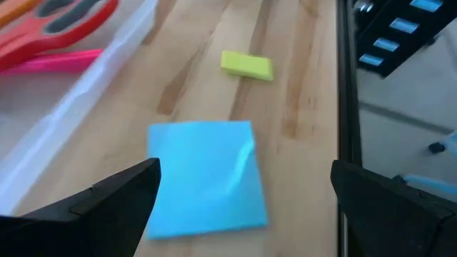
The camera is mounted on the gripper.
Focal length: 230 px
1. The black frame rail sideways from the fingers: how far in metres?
0.097 m right or so.
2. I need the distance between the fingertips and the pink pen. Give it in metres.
My estimate: 0.165 m.
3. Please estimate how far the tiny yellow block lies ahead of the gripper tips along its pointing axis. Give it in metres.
0.127 m or so.
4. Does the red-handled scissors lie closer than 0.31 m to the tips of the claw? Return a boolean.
true
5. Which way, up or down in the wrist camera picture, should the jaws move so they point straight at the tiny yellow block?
Go up to aim at the tiny yellow block.
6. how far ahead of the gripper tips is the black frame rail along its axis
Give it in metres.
Close to 0.117 m.
